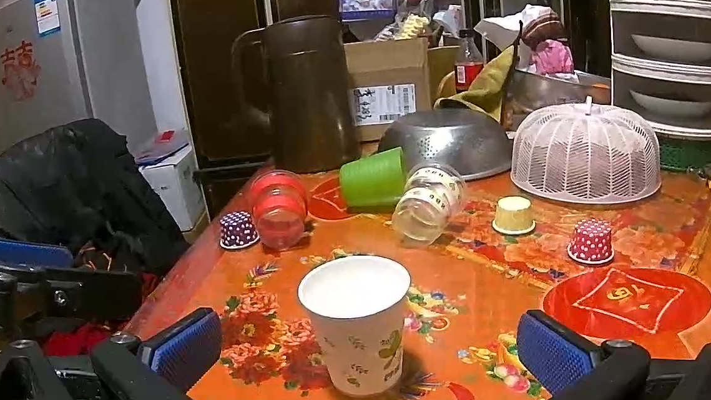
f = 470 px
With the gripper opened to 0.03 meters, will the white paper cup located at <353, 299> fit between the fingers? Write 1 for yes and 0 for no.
0
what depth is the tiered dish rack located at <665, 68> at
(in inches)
Approximately 22.6 inches.
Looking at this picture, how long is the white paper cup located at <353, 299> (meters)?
Approximately 0.094 meters.
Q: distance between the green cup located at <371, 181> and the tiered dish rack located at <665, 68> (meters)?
Approximately 0.477 meters.
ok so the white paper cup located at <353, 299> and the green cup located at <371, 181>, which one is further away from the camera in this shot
The green cup.
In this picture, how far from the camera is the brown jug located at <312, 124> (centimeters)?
Approximately 75.9 centimeters.
